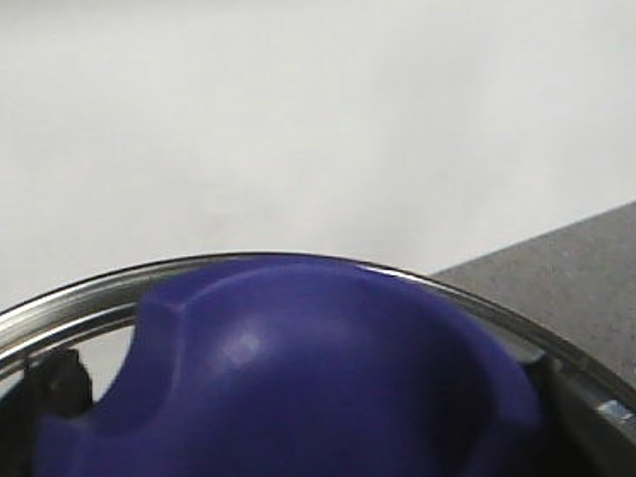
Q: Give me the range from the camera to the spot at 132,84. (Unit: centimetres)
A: I'd say 41.1 centimetres.
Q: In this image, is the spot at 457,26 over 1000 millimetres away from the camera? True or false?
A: false
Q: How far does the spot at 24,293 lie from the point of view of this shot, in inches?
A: About 17.0 inches.
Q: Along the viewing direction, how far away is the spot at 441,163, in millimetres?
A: About 567 millimetres.
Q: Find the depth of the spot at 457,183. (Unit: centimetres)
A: Close to 58.6 centimetres.
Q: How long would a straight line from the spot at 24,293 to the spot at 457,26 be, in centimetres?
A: roughly 29.6 centimetres
